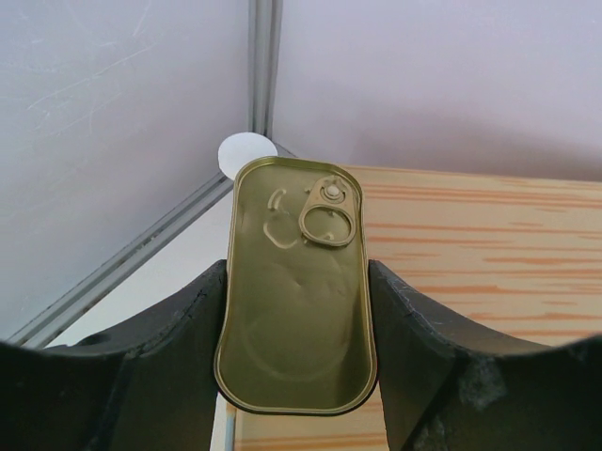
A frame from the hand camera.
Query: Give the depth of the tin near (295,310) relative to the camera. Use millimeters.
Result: 130 millimeters
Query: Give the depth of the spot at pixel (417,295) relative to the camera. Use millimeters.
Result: 104 millimeters
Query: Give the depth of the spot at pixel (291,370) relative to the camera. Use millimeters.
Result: 119 millimeters
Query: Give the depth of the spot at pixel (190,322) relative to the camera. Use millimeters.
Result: 92 millimeters
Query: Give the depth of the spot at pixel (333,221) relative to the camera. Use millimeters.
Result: 149 millimeters
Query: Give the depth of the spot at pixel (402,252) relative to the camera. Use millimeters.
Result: 207 millimeters
